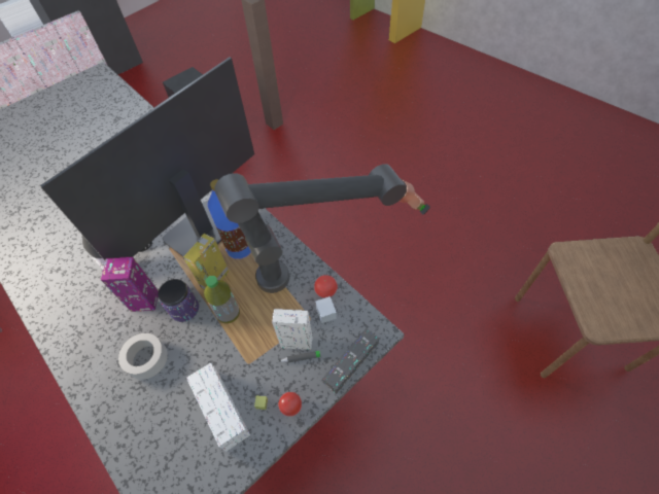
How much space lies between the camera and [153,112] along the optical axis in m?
1.071

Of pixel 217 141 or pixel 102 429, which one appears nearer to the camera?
pixel 102 429

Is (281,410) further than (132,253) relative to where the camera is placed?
No

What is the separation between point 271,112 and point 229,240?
66.65 inches

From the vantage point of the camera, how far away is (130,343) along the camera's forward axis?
3.933 feet

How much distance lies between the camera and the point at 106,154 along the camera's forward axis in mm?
1024

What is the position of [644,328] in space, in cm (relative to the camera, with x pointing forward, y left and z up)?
(155.9, -113.6, -29.6)

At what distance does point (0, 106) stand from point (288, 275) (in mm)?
1568

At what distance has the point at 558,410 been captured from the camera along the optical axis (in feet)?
6.066

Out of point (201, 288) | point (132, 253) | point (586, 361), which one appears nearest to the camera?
point (132, 253)

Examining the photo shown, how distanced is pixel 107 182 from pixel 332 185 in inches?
21.83

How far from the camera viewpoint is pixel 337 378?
1.133 m

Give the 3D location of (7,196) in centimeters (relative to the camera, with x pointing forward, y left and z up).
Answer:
(158.7, 118.3, 18.7)

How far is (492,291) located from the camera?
217.3 cm

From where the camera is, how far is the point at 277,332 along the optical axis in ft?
3.721

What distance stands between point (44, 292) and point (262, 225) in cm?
79.1

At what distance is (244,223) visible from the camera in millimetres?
1049

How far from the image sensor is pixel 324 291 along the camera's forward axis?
4.149ft

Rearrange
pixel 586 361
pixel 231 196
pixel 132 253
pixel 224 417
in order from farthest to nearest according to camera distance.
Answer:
pixel 586 361 > pixel 132 253 > pixel 224 417 > pixel 231 196

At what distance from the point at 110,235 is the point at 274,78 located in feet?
5.862

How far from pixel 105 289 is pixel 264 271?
1.716ft

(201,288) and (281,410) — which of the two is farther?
(201,288)

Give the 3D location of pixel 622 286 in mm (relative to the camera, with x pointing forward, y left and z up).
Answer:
(1656, -1124, -152)
